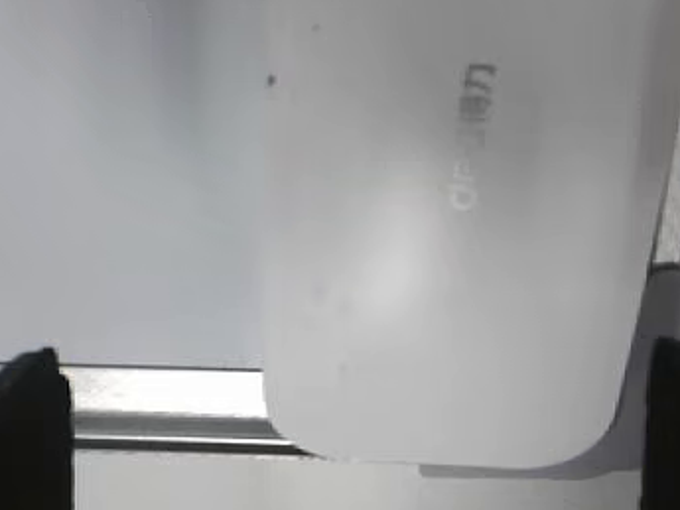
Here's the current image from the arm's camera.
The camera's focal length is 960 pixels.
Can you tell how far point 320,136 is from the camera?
0.154 m
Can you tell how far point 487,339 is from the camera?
0.165 m
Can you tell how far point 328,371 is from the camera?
0.170 m
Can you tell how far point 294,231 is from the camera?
0.160 m
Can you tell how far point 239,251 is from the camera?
0.194 m
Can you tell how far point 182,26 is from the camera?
0.176 m
